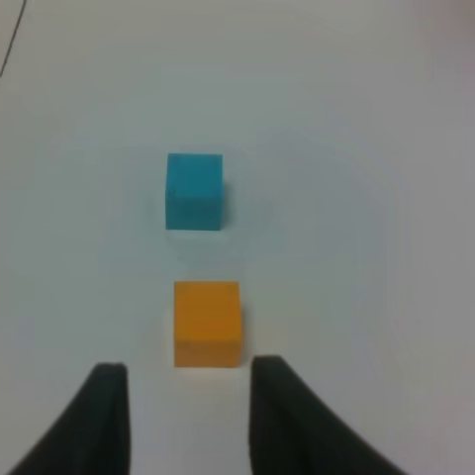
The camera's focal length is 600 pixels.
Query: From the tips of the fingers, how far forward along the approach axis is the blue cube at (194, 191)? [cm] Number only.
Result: 28.9
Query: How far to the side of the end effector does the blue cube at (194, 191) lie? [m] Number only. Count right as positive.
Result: +0.027
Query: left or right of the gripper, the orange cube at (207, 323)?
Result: right
